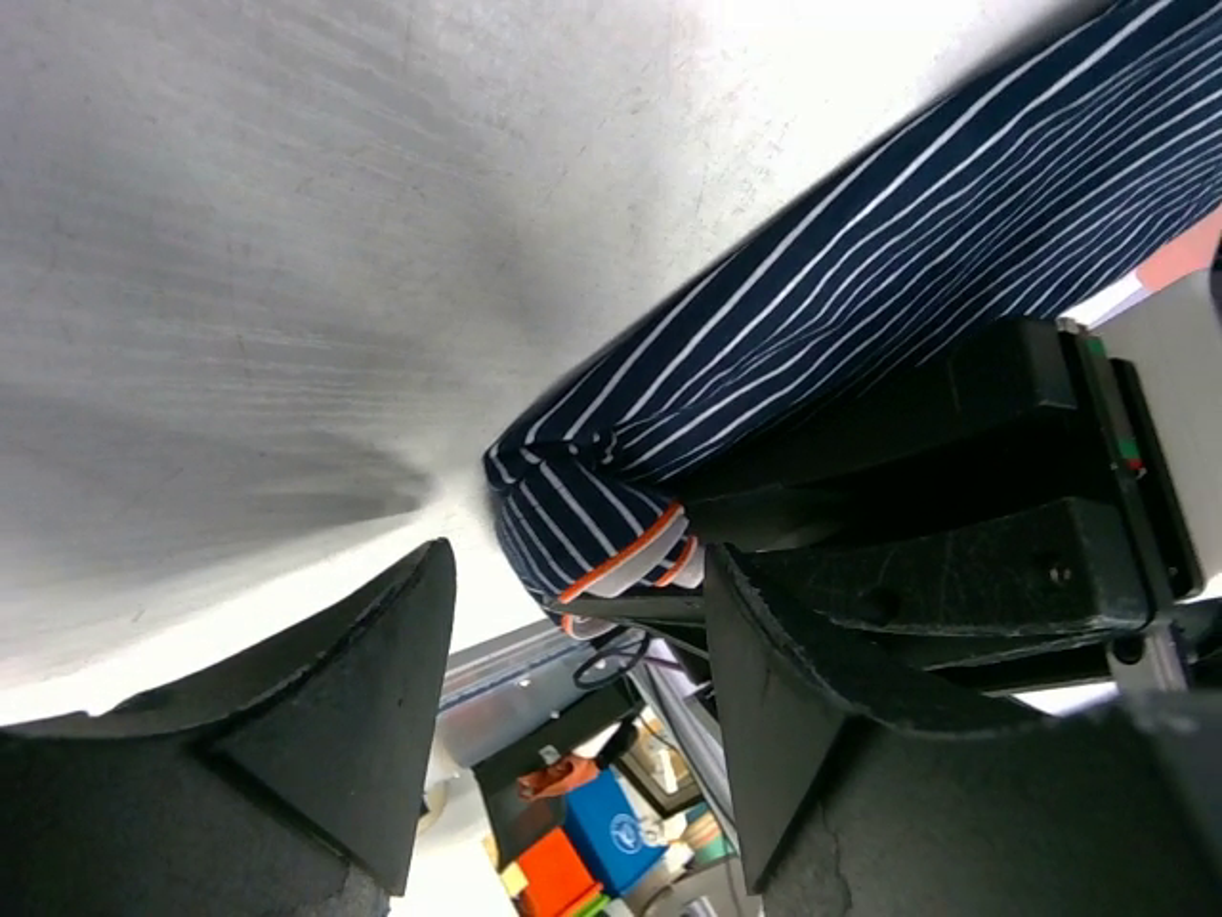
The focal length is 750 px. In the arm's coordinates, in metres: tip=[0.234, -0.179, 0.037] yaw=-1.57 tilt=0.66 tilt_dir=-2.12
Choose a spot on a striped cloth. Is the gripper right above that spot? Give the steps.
Striped cloth: pixel (1020, 195)
Where the gripper would land: (527, 469)
Error right in the image ≈ 0.116 m
Error up in the image ≈ 0.018 m
Image right, in the arm's axes = (cos(yaw), sin(yaw)) = (cos(-1.57), sin(-1.57)) = (0.001, -1.000)
Image up, in the arm's axes = (-sin(yaw), cos(yaw)) = (1.000, 0.001)
Move = error right × image right + error up × image up = 0.116 × (0.001, -1.000) + 0.018 × (1.000, 0.001) = (0.018, -0.116) m
Target = tip + move = (0.234, -0.179) + (0.018, -0.116) = (0.252, -0.295) m
Length of the move = √(0.018² + (-0.116)²) = 0.117 m
Lined up (within 0.02 m)? 0.117 ≥ 0.02, so no
